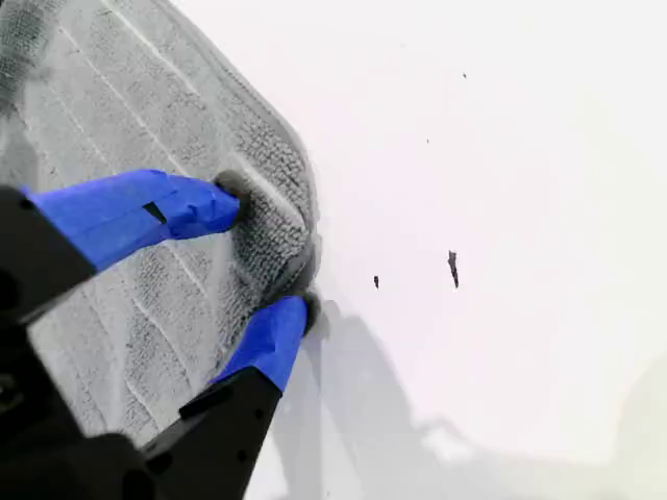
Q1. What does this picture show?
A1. A robotic gripper with blue-covered fingers is at the edge of a grey striped cloth on a white surface with a few small dark marks.

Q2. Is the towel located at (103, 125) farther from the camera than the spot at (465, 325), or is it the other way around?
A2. the towel located at (103, 125)

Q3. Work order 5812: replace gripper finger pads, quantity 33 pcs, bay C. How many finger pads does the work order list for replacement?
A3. The work order lists 33 pcs.

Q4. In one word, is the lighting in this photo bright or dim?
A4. Bright

